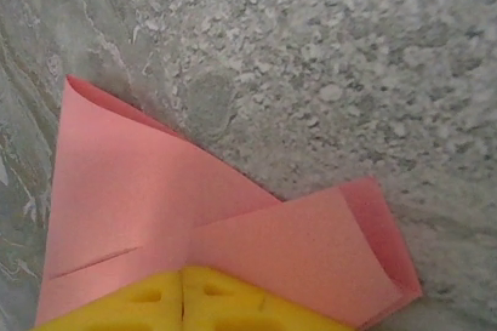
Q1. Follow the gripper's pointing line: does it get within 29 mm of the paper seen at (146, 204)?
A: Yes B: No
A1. A

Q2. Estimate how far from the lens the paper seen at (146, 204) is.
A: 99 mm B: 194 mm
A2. A

